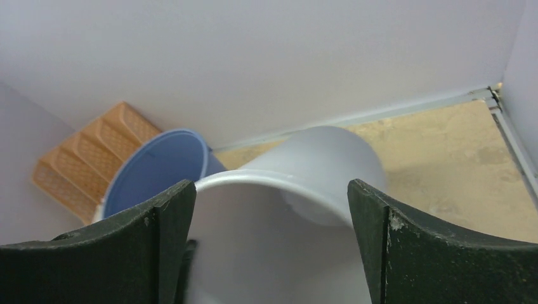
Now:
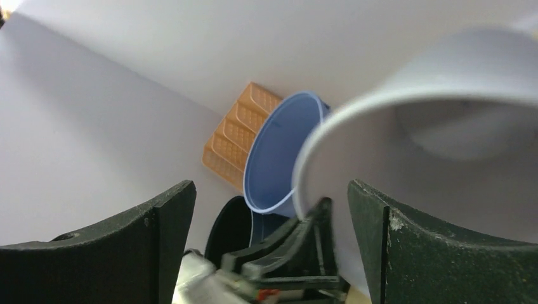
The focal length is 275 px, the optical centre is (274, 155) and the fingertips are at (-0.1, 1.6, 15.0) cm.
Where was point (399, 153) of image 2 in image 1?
[268, 212]
